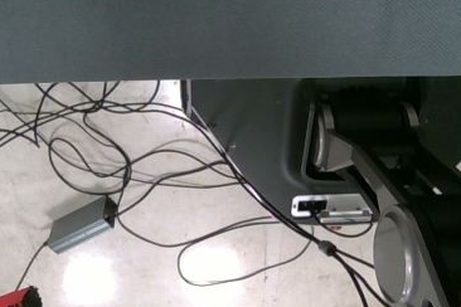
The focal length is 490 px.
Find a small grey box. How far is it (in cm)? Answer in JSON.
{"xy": [76, 227], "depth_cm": 138.1}
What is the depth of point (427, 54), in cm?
19.8
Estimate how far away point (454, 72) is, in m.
0.20
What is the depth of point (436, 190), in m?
0.75
